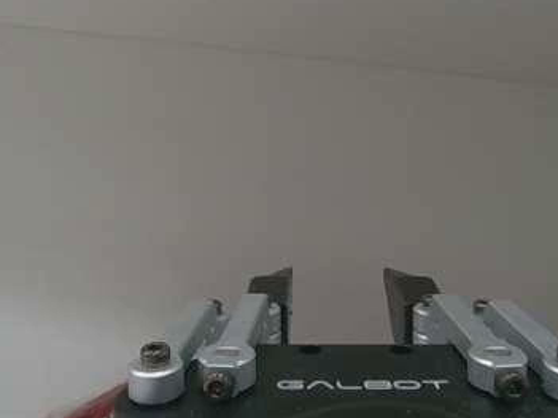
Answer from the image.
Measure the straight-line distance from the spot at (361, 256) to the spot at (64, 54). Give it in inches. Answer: Close to 9.4 in.
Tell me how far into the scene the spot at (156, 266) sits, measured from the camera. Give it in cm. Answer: Estimated at 41.4 cm.
